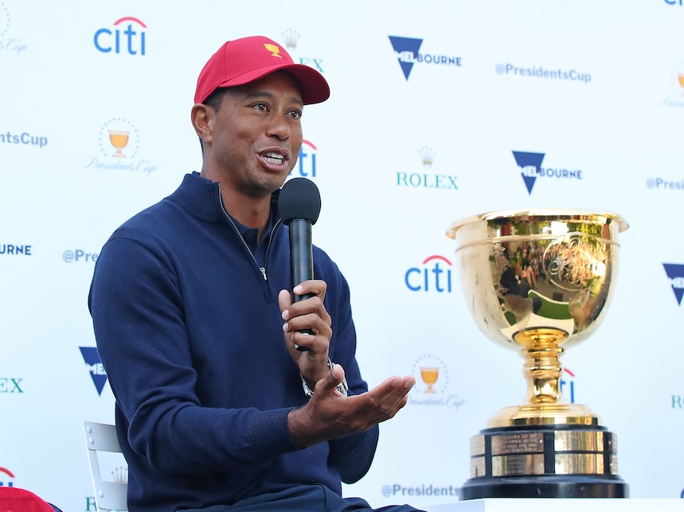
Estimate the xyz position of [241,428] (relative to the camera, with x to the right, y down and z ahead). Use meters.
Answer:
(-0.17, 0.29, 3.62)

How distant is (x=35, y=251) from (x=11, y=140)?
0.27 metres

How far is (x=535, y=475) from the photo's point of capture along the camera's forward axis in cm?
487

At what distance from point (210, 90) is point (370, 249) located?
4.63ft

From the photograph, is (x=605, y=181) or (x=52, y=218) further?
(x=605, y=181)

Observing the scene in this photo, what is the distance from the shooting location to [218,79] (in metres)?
4.41

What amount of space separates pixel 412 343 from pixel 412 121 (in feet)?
2.01

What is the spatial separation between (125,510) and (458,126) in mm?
2166

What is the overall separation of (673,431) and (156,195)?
1.72 meters

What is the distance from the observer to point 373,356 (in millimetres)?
5699

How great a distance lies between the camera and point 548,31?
6.30 metres

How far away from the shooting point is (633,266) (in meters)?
6.25

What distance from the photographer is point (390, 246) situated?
229 inches

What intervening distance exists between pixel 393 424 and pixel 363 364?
0.18m

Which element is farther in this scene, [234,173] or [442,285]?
[442,285]

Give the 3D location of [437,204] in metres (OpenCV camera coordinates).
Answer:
(0.26, -0.14, 5.93)

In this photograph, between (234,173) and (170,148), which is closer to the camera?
(234,173)

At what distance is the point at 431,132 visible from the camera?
5968 mm

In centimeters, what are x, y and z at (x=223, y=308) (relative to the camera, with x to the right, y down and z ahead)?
(-22, 10, 410)

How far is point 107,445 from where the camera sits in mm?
4201

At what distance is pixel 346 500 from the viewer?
13.4 ft
